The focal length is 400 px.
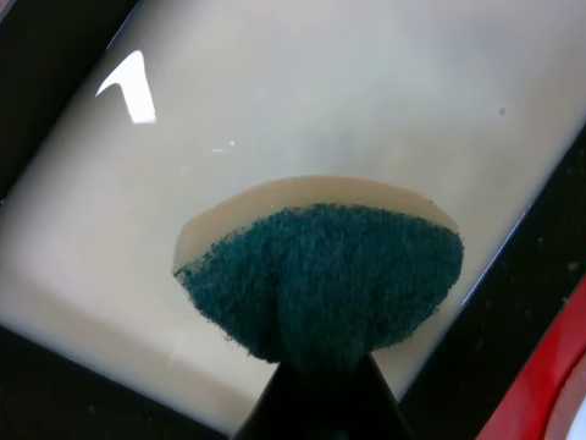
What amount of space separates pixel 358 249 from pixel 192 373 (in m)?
0.110

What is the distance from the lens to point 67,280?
0.494ft

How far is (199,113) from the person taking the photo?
148 millimetres

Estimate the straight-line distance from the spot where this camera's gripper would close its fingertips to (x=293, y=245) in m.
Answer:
0.032

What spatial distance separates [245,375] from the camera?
16.4 centimetres

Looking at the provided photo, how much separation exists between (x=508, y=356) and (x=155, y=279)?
0.134m

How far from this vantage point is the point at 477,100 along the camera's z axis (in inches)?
6.18

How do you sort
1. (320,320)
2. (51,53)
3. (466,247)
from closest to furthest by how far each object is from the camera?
(320,320) → (51,53) → (466,247)

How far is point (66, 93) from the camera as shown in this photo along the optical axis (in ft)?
0.452

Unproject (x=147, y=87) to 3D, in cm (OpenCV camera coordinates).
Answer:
(-5.1, -4.7, 14.5)

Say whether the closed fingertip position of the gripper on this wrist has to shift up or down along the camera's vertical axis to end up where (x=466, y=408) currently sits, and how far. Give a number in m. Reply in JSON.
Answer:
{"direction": "down", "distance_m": 0.036}

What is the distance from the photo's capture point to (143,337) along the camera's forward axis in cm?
15.7

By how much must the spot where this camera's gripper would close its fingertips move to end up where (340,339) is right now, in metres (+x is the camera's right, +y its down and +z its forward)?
(0.002, -0.009, -0.013)

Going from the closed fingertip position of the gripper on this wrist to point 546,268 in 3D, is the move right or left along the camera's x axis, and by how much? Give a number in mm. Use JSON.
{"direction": "right", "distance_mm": 89}

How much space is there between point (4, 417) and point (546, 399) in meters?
0.218

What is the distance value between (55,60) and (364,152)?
4.17 inches

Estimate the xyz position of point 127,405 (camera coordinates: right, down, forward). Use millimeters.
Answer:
(-60, 68, 151)

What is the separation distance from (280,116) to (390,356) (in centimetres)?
11.0

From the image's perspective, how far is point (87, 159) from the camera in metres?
0.146

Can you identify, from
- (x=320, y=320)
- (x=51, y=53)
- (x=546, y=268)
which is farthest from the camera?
(x=546, y=268)

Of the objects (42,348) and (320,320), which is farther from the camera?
(42,348)

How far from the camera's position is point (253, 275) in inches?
3.25

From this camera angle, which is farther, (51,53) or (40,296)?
(40,296)

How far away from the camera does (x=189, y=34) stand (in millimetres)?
144

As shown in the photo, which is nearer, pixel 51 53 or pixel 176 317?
pixel 51 53

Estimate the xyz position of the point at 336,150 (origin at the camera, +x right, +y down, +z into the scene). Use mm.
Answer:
(17, -27, 155)

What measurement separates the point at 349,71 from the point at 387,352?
0.117 m
